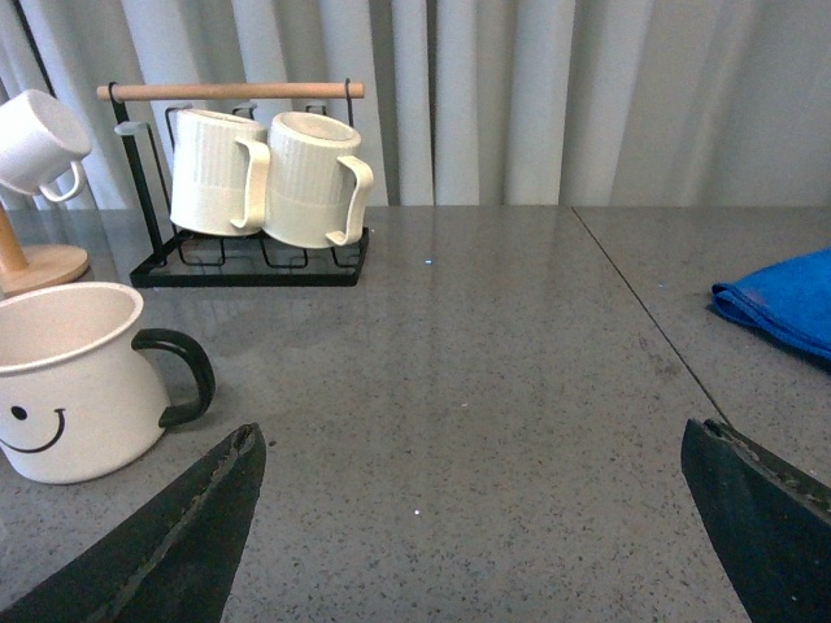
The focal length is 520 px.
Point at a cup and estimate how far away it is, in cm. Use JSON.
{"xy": [85, 403], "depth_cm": 26.7}
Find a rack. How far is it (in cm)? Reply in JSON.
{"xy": [186, 260], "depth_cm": 56.1}
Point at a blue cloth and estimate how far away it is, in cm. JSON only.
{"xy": [783, 299], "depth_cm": 42.7}
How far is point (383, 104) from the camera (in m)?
0.675
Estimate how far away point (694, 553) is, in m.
0.253
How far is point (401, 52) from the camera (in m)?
0.629
